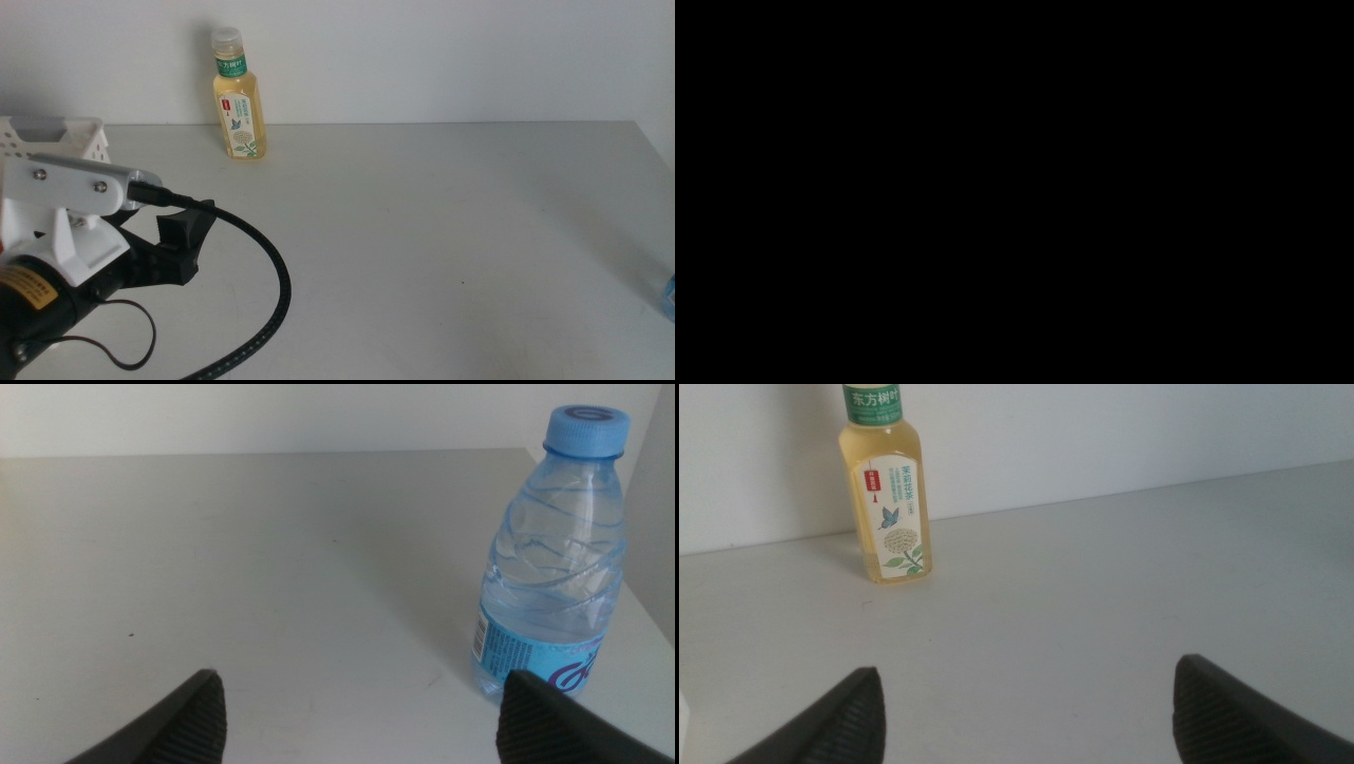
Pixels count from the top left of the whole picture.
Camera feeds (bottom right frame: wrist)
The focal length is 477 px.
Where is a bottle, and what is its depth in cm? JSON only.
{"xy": [885, 490], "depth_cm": 38.6}
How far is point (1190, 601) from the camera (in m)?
0.464
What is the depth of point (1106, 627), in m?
0.428
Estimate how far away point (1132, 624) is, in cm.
43.4
